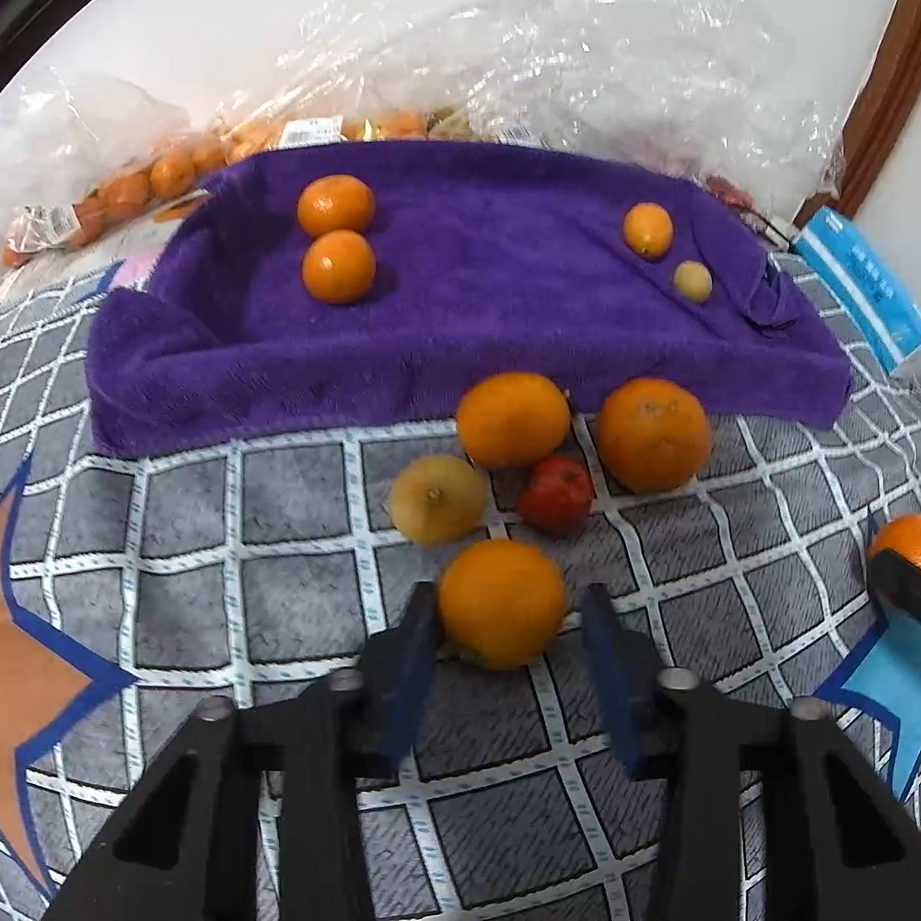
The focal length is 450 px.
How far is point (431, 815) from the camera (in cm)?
9.1
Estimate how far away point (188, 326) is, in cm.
11.7
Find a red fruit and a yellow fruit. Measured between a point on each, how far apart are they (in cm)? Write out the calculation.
Red fruit: at (555, 494), depth ≈ 13.4 cm
Yellow fruit: at (436, 497), depth ≈ 12.0 cm
Gap across the image ≈ 3.4 cm
Depth gap = 13.4 - 12.0 = 1.4 cm
Total distance = √(gap across the image² + depth gap²) = √(3.4² + 1.4²) = 3.7 cm
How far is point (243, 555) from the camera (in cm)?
11.8
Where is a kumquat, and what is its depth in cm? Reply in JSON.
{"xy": [648, 229], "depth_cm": 22.7}
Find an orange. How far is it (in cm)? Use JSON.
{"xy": [501, 603], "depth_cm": 10.4}
